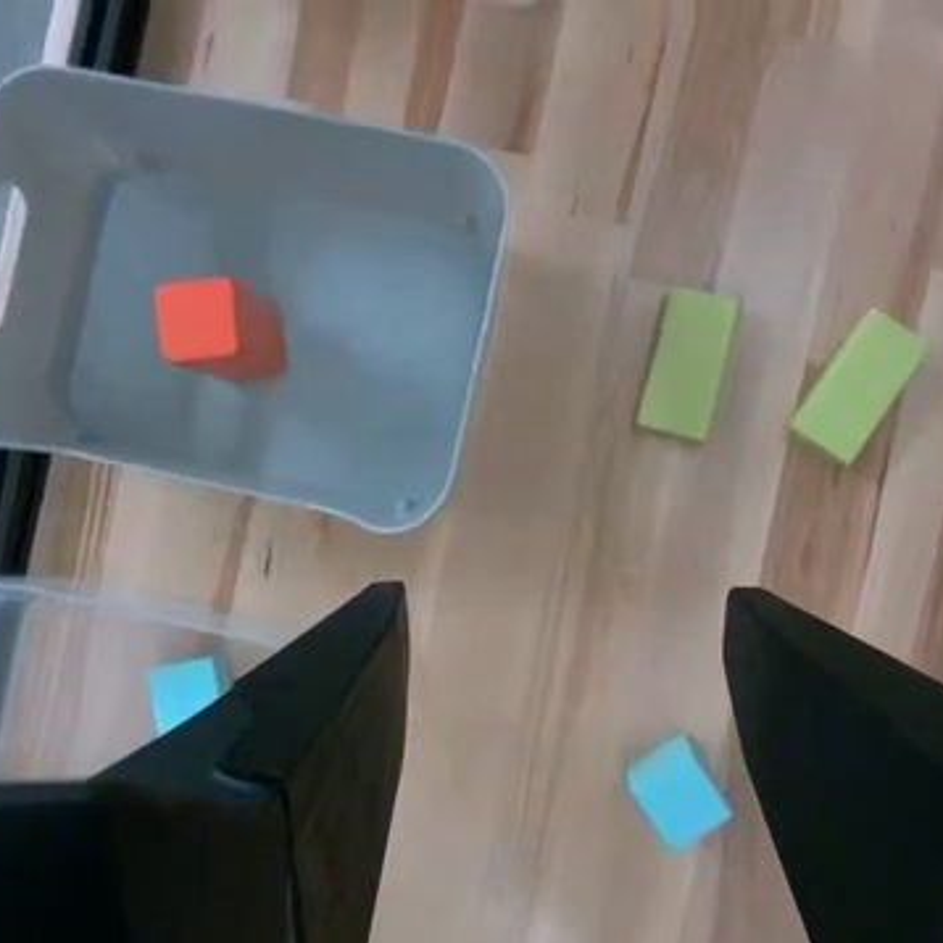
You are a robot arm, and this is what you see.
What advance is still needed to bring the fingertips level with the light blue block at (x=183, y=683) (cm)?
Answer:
20.7cm
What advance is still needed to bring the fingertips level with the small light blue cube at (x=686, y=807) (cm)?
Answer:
17.4cm
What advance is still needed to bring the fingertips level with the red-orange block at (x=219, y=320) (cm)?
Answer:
21.6cm
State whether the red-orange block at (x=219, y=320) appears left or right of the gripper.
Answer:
left
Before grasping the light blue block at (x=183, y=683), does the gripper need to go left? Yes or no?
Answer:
yes
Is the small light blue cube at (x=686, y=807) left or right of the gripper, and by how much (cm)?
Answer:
right by 5.7cm
